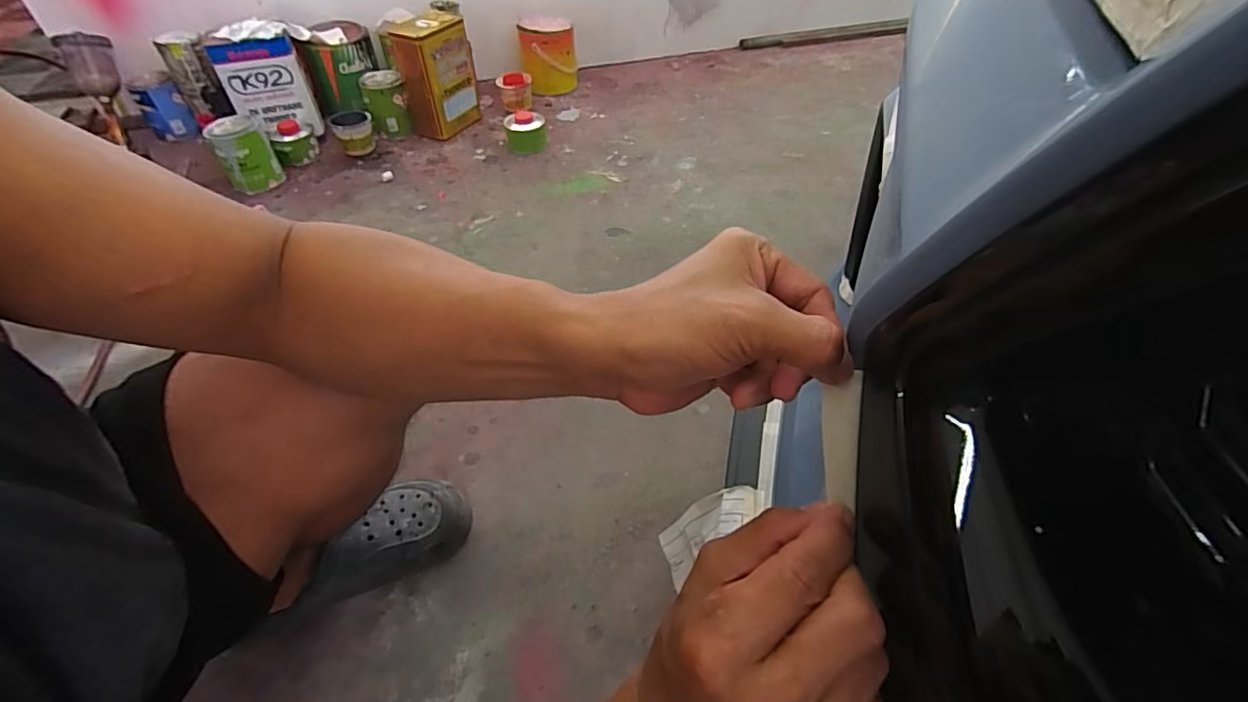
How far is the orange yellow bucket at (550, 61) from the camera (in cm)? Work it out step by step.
Edge pixels: (546, 16), (547, 96)
Real size ≈ 22.9 cm
Apparent size = sqrt((547 - 546)^2 + (96 - 16)^2) = 80 px
Focal length ≈ 560 px
Depth = focal length * real size / apparent size = 560 * 22.9 / 80 = 160.3 cm
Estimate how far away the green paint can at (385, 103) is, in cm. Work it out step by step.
Edge pixels: (378, 70), (393, 137)
Real size ≈ 17.3 cm
Apparent size = sqrt((393 - 378)^2 + (137 - 70)^2) = 69 px
Depth = focal length * real size / apparent size = 560 * 17.3 / 69 = 140.4 cm
